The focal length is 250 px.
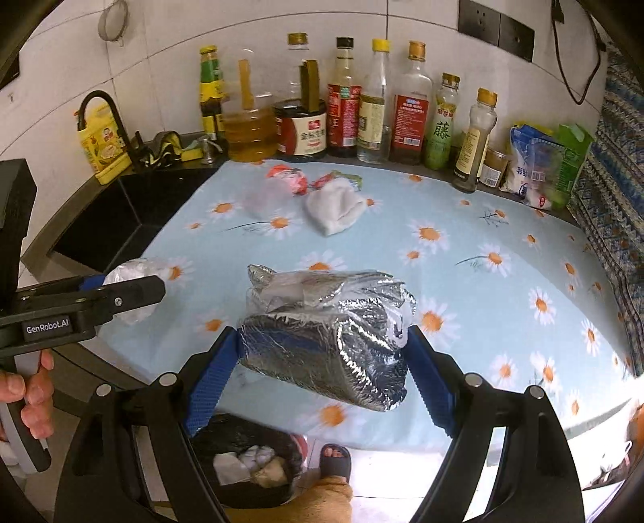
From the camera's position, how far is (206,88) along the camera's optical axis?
37.5 centimetres

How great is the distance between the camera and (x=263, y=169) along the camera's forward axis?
43.1 cm

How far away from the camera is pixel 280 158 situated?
45.4cm

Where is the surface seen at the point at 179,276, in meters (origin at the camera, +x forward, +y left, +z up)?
(0.269, 0.172, -0.012)

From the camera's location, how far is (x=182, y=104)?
1.544ft

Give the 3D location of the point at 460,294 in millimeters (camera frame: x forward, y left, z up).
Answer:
(246, -160, -31)

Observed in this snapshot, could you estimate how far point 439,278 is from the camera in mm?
262

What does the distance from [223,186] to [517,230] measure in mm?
520

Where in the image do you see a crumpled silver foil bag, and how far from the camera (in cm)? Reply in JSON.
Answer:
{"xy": [326, 338], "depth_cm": 7.9}

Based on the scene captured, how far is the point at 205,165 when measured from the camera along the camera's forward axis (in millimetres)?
463

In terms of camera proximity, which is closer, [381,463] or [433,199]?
[433,199]

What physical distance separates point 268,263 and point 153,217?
55.5cm

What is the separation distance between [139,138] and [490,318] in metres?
0.86

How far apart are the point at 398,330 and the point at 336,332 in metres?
0.03

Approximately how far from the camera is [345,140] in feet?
1.40

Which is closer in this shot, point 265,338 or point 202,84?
point 265,338

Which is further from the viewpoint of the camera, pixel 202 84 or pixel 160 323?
pixel 202 84

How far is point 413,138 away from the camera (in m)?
0.40
